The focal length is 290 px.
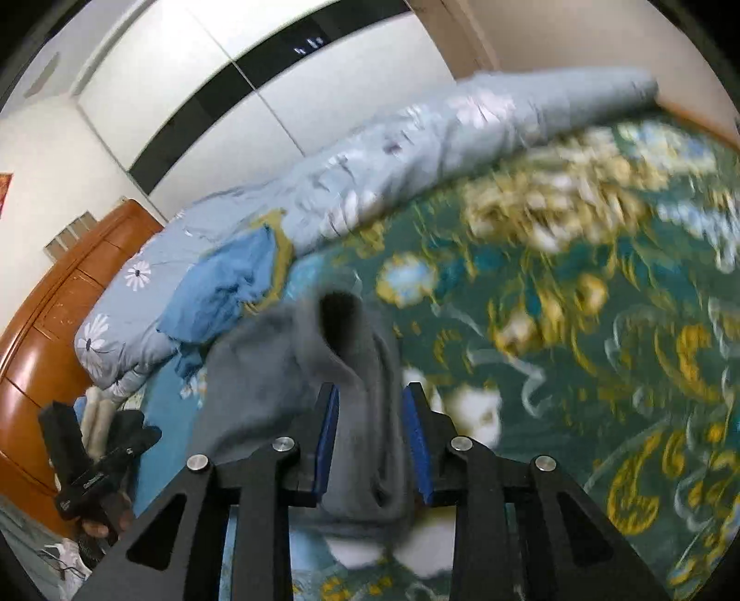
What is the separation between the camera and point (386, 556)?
13.4cm

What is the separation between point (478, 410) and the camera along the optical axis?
0.567 ft

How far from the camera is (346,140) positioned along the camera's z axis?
952 mm

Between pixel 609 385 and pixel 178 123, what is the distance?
6.814ft

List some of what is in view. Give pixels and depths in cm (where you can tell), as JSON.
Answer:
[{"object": "grey garment", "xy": [360, 402], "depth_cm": 17.2}, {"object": "wooden dresser", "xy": [41, 324]}]

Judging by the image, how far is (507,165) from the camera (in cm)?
34.3

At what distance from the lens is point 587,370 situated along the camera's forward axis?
0.465ft

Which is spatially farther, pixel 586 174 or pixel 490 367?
pixel 586 174

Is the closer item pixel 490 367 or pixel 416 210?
pixel 490 367

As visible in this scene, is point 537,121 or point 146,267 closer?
point 537,121

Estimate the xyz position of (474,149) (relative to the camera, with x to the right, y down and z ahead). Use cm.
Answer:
(15.6, -25.0, 34.7)

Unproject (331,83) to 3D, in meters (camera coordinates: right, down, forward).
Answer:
(-0.205, -1.298, 1.168)

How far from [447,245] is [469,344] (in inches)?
5.34

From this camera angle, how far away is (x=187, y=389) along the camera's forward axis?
44.8cm

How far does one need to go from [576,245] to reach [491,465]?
0.758ft

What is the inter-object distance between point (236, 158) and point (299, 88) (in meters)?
0.573

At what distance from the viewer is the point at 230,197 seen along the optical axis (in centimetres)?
127.2

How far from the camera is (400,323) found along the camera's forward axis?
0.863 feet
